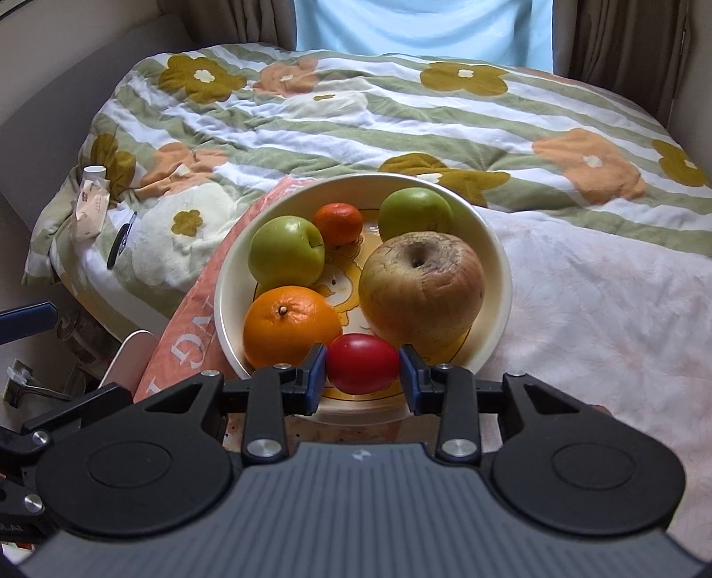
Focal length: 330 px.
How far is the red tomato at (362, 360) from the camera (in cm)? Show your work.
Physical size ≈ 2.6 cm
Edges: (362, 334), (362, 394)
Size in pixels = 394 - 334 = 60 px
Distance from the camera = focal length * physical size / size in pixels = 330 * 2.6 / 60 = 14.3 cm
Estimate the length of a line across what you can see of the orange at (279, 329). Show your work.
Physical size ≈ 5.8 cm
Edges: (244, 353), (325, 299)
Size in pixels = sqrt((325 - 244)^2 + (353 - 299)^2) = 97 px
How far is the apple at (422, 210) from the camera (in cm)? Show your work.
Physical size ≈ 5.3 cm
Edges: (378, 216), (450, 207)
Size in pixels = sqrt((450 - 378)^2 + (216 - 207)^2) = 73 px
Distance from the camera = focal length * physical size / size in pixels = 330 * 5.3 / 73 = 24.0 cm
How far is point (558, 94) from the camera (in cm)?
76.9
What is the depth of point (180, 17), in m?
1.035
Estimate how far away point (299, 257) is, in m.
0.218
